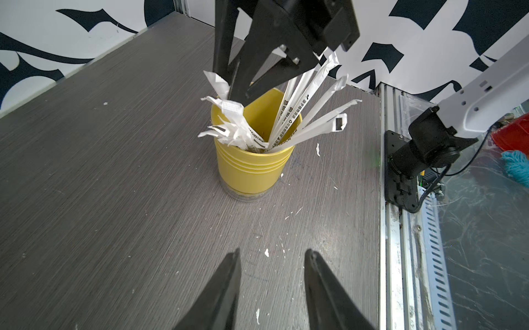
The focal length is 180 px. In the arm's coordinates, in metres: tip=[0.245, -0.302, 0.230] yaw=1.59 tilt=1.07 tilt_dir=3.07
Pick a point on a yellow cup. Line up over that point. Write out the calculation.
Yellow cup: at (250, 172)
Where the gripper would land: (245, 282)
Gap right in the image ≈ -0.007 m (measured in the arm's xy plane; from this camera angle, the point appears right of the landing spot)
Gap up in the image ≈ 0.106 m
Image right, in the arm's axes = (cos(yaw), sin(yaw)) = (cos(1.59), sin(1.59)) = (-0.019, 1.000)
Image up, in the arm's axes = (-sin(yaw), cos(yaw)) = (-1.000, -0.019)
Move = gap right · image right + gap up · image up = -0.007 · (-0.019, 1.000) + 0.106 · (-1.000, -0.019) = (-0.106, -0.009) m
New position = tip + move = (0.245, -0.302) + (-0.106, -0.009) = (0.139, -0.311) m
Distance to move = √((-0.106)² + (-0.009)²) = 0.106 m
Lined up before moving (within 0.02 m)? 0.106 ≥ 0.02, so no
